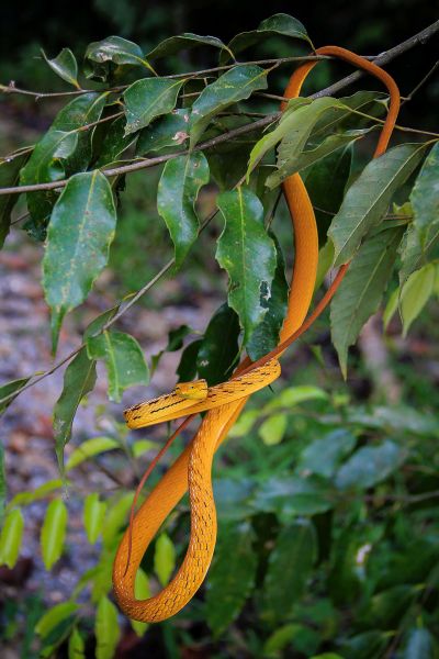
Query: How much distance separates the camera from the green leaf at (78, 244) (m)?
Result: About 0.655 m
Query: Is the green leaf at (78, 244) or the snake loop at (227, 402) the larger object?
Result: The snake loop
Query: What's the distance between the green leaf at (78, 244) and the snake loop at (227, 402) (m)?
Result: About 0.136 m
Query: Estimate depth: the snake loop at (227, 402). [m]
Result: About 0.724 m
